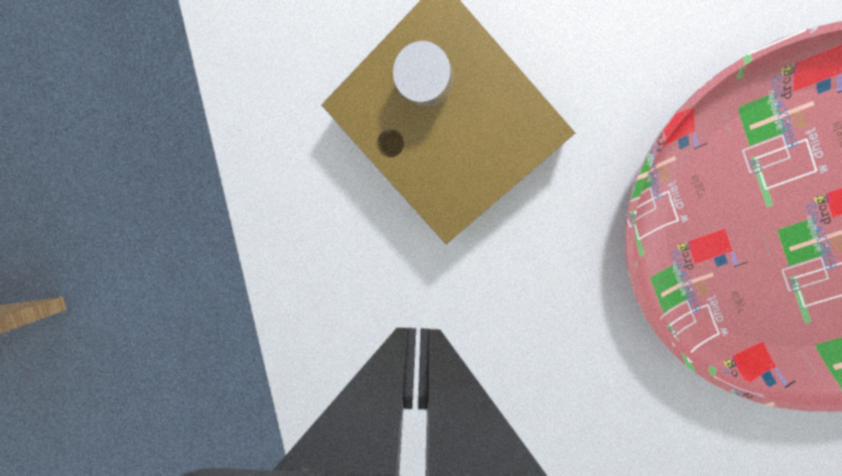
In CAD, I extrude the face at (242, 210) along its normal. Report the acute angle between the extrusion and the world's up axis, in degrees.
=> Around 0 degrees.
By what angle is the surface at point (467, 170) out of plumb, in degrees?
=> Around 90 degrees.
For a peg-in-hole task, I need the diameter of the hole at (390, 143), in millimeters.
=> Around 19 mm.
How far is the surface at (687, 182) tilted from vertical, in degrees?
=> Around 90 degrees.
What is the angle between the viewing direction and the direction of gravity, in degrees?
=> Around 14 degrees.
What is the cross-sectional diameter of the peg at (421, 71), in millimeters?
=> Around 34 mm.
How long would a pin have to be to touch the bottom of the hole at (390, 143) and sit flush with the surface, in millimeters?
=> Around 20 mm.
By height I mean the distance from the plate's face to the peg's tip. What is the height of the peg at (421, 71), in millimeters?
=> Around 28 mm.
